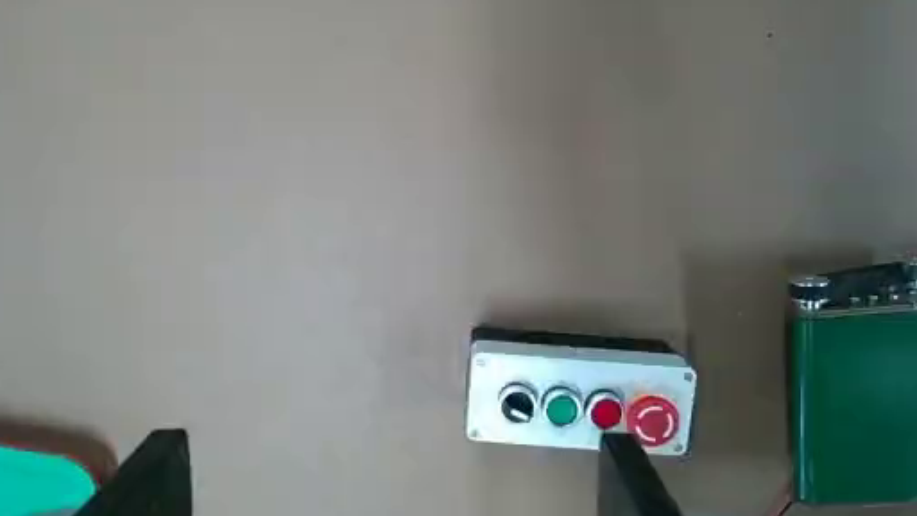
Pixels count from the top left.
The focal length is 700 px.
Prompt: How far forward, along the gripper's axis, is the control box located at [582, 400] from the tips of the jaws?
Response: 35.6 centimetres.

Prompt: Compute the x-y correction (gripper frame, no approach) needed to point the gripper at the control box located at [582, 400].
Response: Right: 11.3 centimetres, down: 13.3 centimetres.

